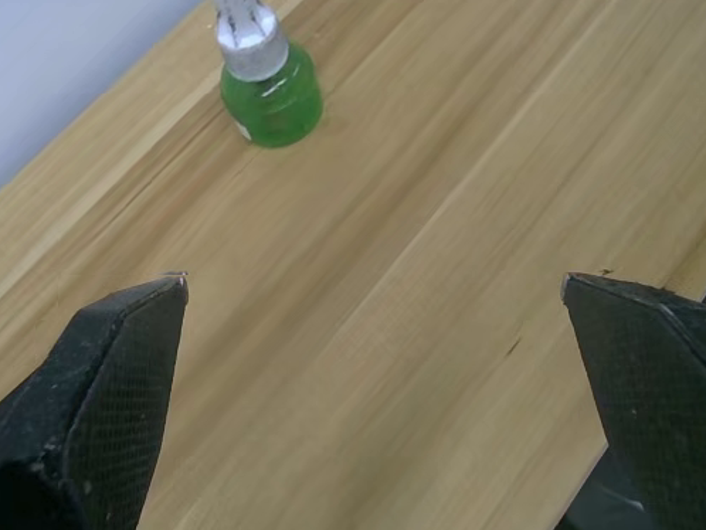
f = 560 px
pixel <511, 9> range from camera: 10.8 inches
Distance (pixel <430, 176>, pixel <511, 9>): 4.1 inches
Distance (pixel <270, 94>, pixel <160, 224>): 3.2 inches
